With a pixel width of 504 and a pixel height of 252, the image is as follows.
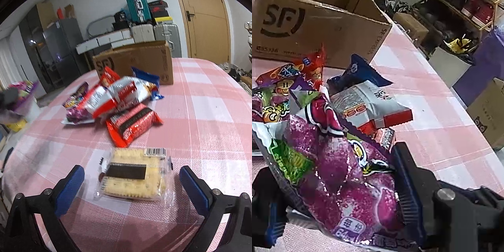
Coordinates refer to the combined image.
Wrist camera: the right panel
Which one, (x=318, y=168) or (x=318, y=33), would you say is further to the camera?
(x=318, y=33)

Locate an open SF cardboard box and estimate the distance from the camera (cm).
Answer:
(309, 21), 35.1 cm

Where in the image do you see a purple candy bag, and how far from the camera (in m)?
[337,173], 0.090 m

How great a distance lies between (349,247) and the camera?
265 millimetres

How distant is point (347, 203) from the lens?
0.284ft

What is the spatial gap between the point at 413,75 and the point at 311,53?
0.293 meters

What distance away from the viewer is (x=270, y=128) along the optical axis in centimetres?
9.6

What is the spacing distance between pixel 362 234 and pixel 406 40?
2.438 feet

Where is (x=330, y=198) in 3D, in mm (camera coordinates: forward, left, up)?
(85, 17, -27)

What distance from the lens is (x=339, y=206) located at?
8.5 cm

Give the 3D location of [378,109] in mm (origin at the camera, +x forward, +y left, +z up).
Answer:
(302, -1, 21)

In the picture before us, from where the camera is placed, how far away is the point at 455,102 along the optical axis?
63.7 cm

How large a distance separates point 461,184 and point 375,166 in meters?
0.380

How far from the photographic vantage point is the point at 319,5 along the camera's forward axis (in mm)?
334

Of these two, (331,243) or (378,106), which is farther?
(378,106)

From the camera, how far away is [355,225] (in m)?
0.086

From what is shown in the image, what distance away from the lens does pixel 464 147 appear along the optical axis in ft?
1.707

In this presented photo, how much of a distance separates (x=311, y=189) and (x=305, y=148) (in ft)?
0.057
